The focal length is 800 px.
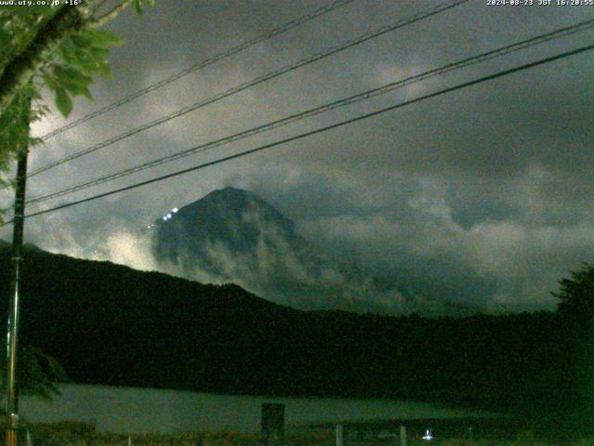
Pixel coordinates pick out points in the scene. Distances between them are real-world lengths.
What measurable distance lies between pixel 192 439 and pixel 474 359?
138 ft

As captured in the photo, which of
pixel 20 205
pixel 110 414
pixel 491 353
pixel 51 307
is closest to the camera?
pixel 20 205

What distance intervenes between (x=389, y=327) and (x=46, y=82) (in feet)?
226

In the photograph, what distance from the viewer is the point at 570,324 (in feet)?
161

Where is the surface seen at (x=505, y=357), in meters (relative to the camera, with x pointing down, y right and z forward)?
(9.01, 14.00, 54.06)

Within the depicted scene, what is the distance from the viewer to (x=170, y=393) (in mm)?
53438

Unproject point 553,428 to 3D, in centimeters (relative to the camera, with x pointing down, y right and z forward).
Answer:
(629, 785, 2461)

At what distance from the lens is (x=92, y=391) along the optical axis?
49656 millimetres

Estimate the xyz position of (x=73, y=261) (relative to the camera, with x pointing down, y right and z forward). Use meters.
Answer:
(3.60, -20.84, 75.12)

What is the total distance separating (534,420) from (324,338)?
44055mm

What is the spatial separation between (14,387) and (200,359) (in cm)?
5419

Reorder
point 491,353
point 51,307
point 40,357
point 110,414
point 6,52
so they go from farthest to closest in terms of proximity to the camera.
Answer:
point 51,307, point 491,353, point 110,414, point 40,357, point 6,52

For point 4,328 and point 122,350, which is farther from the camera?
point 122,350

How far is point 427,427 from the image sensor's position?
799 inches

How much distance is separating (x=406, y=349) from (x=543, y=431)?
135 ft

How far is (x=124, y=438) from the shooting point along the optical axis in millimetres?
20016

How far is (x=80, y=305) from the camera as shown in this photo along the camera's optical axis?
70500 millimetres

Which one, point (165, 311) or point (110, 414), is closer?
point (110, 414)

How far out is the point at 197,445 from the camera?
1684cm

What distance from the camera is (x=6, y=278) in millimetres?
51469

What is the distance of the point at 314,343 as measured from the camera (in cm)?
7144

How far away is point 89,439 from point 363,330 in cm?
5380

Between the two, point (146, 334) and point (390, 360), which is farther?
point (146, 334)
